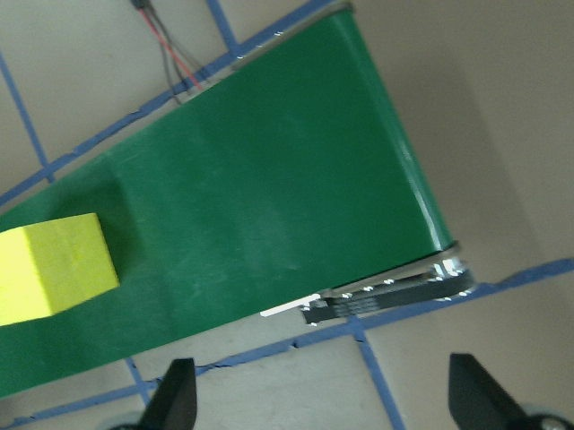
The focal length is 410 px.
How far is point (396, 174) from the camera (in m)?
0.243
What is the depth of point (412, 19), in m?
0.297
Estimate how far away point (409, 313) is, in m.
0.326
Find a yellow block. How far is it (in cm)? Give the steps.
Location: (56, 264)
Opposite edges: (42, 222), (60, 310)
Size in pixels = √((60 − 42)² + (310 − 222)²) = 90 px
Physical size ≈ 6.2 cm
Distance = focal length × physical size / size in pixels = 410 × 6.2 / 90 = 28.2 cm
